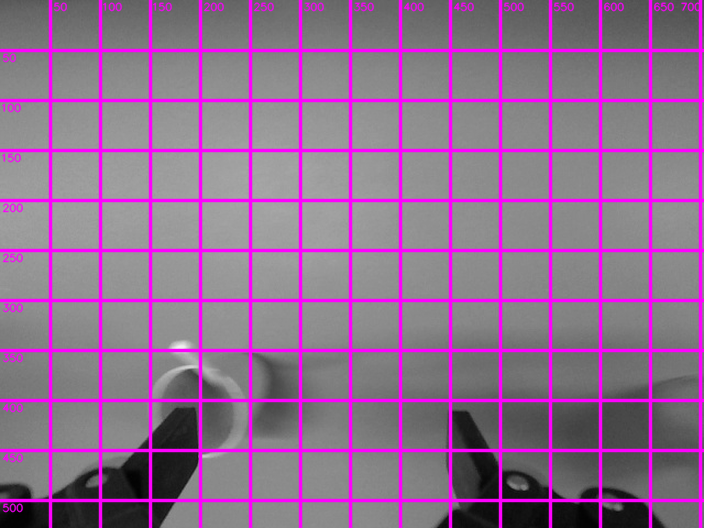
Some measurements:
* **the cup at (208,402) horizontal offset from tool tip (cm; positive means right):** -12.3
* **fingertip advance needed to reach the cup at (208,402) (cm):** 22.3
